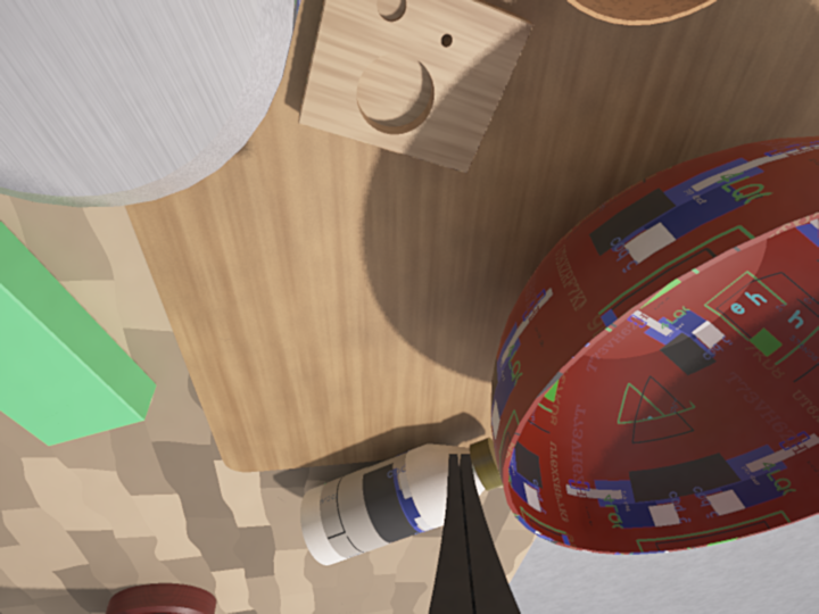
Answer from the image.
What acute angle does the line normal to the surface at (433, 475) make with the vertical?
72 deg.

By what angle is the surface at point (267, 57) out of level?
45 deg.

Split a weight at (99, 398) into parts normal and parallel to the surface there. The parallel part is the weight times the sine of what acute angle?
0 deg.

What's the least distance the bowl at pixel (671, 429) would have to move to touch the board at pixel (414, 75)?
1.8 inches.

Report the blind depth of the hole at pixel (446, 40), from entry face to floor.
0.3 inches.

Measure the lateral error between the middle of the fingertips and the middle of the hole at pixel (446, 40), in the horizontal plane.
3.0 inches.

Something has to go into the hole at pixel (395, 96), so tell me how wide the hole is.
1.1 inches.

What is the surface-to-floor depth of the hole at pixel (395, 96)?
0.3 inches.

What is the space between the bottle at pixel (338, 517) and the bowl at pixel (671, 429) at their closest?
1.6 inches.

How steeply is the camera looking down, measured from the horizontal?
49 deg.

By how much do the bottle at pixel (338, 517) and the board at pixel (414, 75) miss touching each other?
7.0 inches.

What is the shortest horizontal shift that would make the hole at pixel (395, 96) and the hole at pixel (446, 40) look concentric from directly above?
1.0 inches.

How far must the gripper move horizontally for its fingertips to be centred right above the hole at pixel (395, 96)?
2.3 inches.

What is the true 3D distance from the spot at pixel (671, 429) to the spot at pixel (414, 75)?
9.5 inches.

